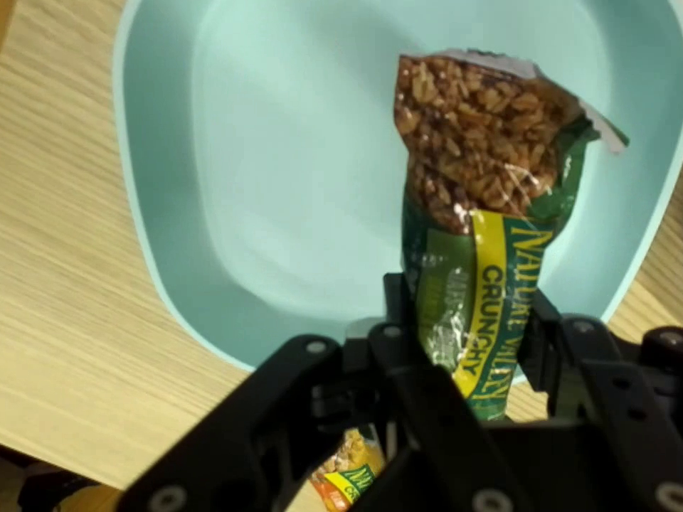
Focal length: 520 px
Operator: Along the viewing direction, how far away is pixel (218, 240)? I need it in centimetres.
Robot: 22.9cm
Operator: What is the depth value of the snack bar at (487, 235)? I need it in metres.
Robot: 0.126m
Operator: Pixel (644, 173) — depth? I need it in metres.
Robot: 0.180m
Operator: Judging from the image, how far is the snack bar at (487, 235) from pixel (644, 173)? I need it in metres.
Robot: 0.092m
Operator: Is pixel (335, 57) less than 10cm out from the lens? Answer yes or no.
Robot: no
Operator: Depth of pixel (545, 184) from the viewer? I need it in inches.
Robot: 4.8in
